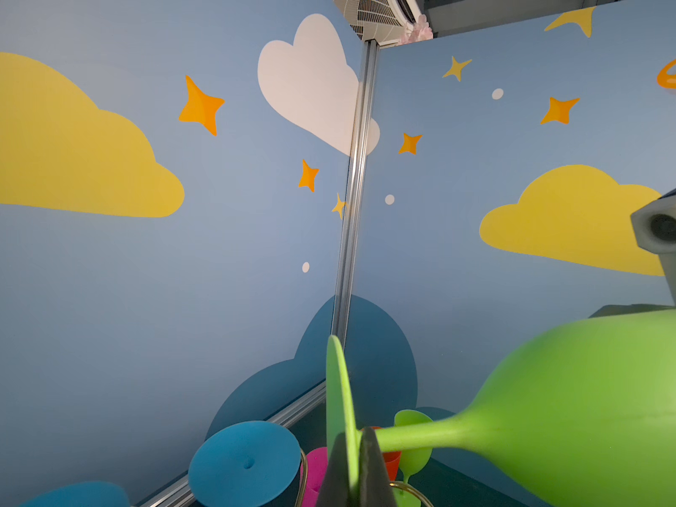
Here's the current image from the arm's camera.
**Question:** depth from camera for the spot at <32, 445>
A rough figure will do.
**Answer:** approx. 0.32 m

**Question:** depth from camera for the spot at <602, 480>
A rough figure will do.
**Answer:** approx. 0.08 m

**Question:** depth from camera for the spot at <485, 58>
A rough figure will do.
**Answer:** approx. 0.63 m

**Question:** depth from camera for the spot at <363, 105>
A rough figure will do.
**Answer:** approx. 0.76 m

